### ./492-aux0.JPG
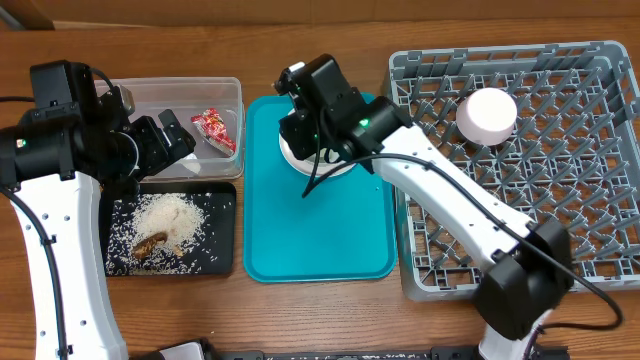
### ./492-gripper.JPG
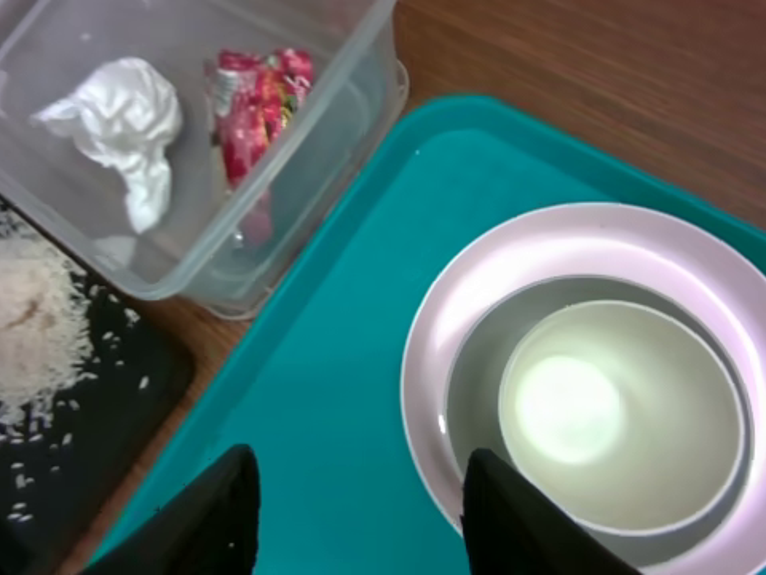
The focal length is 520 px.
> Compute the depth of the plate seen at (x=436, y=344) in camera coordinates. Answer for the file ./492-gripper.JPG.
27.3 cm
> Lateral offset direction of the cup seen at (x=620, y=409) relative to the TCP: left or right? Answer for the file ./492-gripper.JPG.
right
